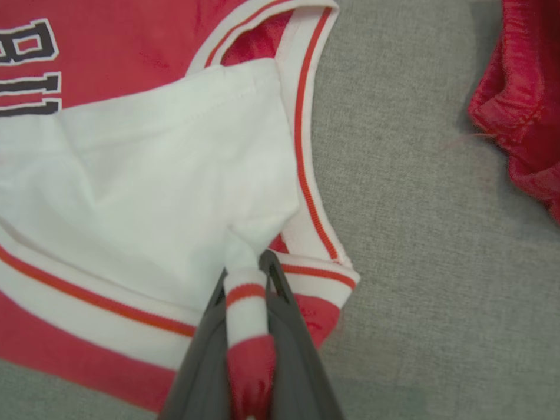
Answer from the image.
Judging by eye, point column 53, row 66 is 140 millimeters from the camera.
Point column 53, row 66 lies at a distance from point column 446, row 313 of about 226 millimeters.
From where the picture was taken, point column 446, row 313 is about 137 millimeters away.
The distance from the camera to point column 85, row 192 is 115 millimeters.
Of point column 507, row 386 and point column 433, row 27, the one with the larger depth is point column 433, row 27.
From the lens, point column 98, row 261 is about 115 millimeters away.
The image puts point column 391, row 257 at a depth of 139 millimeters.
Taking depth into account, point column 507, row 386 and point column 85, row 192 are 207 millimeters apart.
